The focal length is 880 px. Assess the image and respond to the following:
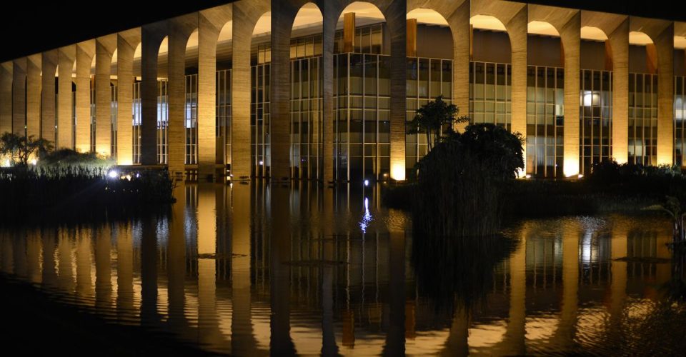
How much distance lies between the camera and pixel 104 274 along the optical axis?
1124 centimetres

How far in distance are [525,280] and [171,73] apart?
131 feet

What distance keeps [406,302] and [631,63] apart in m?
54.7

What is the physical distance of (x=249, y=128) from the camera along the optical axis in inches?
1769

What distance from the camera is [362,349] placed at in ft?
23.9

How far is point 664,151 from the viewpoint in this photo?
5131cm

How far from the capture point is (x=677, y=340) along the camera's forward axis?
7.45 m

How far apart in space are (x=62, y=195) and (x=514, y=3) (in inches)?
1066

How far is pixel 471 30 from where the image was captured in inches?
2061

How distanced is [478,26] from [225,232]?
38.1m

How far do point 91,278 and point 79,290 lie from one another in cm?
98

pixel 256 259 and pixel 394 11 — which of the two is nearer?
pixel 256 259

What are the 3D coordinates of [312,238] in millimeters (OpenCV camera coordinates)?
(-538, 1071, 15688)

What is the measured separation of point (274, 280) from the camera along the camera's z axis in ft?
35.7

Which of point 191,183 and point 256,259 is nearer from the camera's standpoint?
point 256,259

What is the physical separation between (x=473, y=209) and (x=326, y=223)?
4582 millimetres

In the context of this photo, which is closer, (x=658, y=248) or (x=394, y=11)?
(x=658, y=248)

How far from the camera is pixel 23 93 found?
71.8m

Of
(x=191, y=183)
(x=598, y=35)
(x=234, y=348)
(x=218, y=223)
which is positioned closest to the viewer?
(x=234, y=348)

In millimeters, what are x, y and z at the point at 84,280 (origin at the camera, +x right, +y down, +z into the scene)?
(-3125, 1240, 10703)

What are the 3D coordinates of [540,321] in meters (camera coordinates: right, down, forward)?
(1.87, 1.35, 8.36)

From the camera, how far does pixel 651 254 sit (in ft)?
45.0

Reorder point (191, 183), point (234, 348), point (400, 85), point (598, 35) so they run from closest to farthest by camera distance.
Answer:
point (234, 348), point (400, 85), point (191, 183), point (598, 35)
